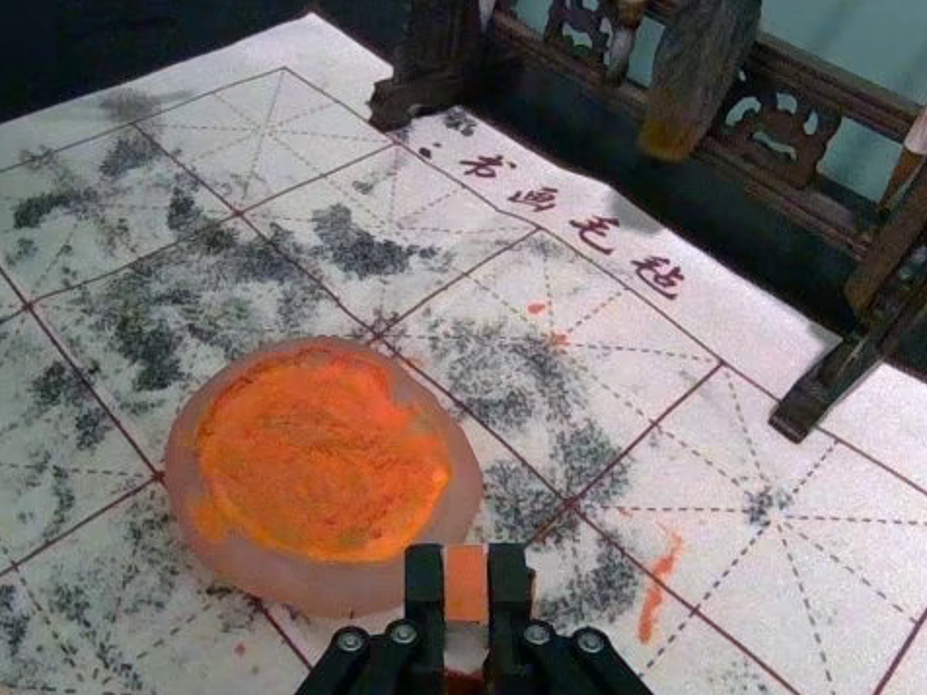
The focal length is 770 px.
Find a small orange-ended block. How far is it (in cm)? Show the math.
Pixel: (464, 559)
Endpoints: (464, 545), (467, 621)
Span in the image = √((467 − 464)² + (621 − 545)²) = 76 px
True span ≈ 1.4 cm
Depth = focal length × true span / span in the image = 770 × 1.4 / 76 = 14.2 cm
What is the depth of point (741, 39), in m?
0.268
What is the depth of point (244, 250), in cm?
33.9
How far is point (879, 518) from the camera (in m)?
0.262
